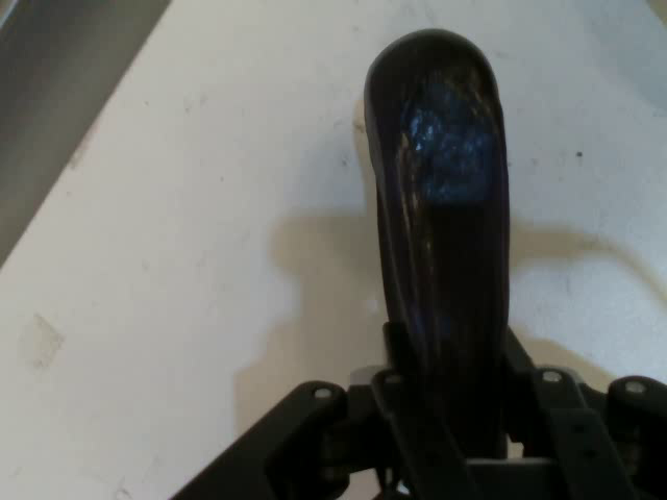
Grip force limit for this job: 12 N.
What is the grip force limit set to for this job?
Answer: The grip force limit is set to 12 N.
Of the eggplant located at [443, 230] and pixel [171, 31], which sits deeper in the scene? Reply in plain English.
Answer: For the eggplant located at [443, 230] versus pixel [171, 31], the deeper object is pixel [171, 31].
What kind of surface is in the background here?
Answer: It is a smooth, whitish surface with some small specks and smudges.
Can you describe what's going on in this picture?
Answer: A black mechanical gripper at the bottom of the view is at one end of a long, shiny, dark eggplant. Beneath them is a pale, slightly marked surface with soft shadows across it. A grey band runs along the upper left corner.
